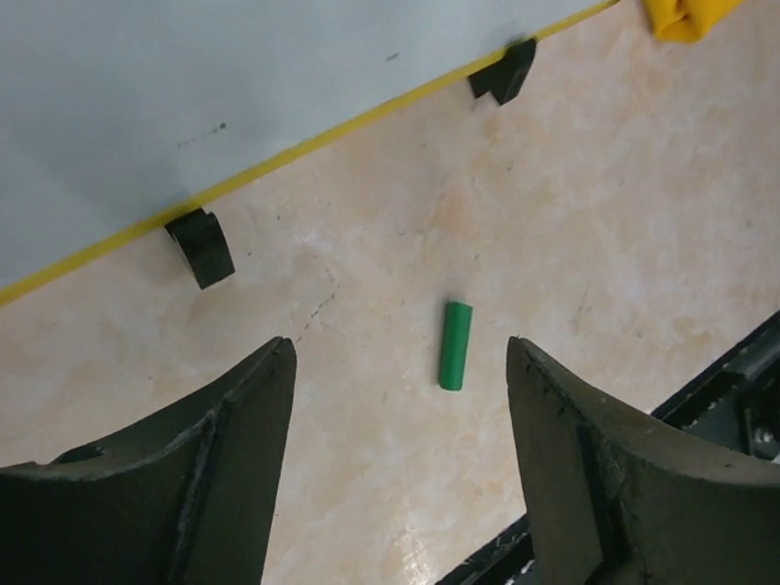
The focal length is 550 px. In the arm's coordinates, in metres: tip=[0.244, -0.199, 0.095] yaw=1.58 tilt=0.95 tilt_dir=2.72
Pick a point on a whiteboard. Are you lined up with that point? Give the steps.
Whiteboard: at (68, 99)
Going straight down, the gripper lands at: (293, 321)
Gap right in the picture ≈ -0.076 m
Gap up in the picture ≈ 0.059 m
Picture right, in the arm's axes = (cos(yaw), sin(yaw)) = (cos(1.58), sin(1.58)) = (-0.009, 1.000)
Picture up, in the arm's axes = (-sin(yaw), cos(yaw)) = (-1.000, -0.009)
Move = gap right * picture right + gap up * picture up = -0.076 * (-0.009, 1.000) + 0.059 * (-1.000, -0.009) = (-0.058, -0.077) m
Target = tip + move = (0.244, -0.199) + (-0.058, -0.077) = (0.186, -0.276) m
Length of the move = sqrt((-0.058)^2 + (-0.077)^2) = 0.096 m
Lined up (within 0.02 m)? 0.096 >= 0.02, so no
